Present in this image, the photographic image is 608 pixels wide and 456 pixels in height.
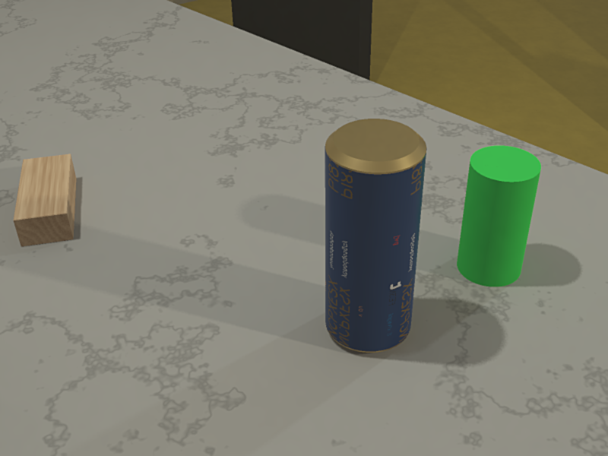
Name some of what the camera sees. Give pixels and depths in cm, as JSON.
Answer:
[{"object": "cylinder", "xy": [497, 214], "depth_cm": 47.3}, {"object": "can", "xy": [372, 232], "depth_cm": 40.2}]

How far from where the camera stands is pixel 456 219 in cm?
56.9

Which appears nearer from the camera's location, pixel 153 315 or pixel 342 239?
pixel 342 239

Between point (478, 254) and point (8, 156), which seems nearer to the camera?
point (478, 254)

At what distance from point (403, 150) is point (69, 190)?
0.29m

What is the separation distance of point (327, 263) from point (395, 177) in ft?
0.26

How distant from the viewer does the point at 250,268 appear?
527 millimetres

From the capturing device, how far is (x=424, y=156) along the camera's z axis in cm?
39.3

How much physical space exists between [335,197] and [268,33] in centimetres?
233.6

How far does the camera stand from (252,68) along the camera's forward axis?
0.79 meters

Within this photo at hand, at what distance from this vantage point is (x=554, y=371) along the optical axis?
17.55 inches

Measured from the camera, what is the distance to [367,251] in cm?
41.0

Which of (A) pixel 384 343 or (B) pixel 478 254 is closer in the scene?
(A) pixel 384 343

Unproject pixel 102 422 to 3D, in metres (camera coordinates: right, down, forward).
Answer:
(-0.111, 0.107, 0.421)

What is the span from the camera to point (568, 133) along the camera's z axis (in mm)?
2278

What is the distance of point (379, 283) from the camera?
1.388 feet

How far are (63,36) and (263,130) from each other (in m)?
0.33

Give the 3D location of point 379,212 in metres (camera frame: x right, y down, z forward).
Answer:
(0.039, -0.008, 0.394)
